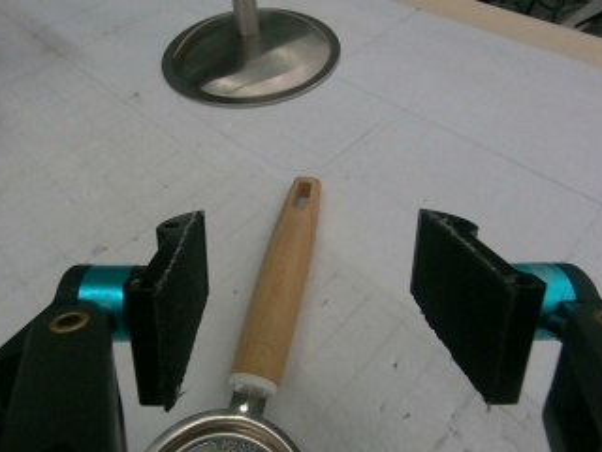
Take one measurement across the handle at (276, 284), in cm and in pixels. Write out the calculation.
True span ≈ 2.2 cm
Endpoints: (256, 279), (303, 291)
Span in pixels = √((303 − 256)² + (291 − 279)²) = 49 px
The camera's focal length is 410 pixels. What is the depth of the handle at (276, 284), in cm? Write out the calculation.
Depth = focal length × true span / span in pixels = 410 × 2.2 / 49 = 18.4 cm
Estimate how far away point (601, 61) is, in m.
0.29
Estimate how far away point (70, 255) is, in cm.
22.5
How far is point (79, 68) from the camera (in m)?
0.35
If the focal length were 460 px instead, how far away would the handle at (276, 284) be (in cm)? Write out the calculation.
Depth = focal length × true span / span in pixels = 460 × 2.2 / 49 = 20.7 cm
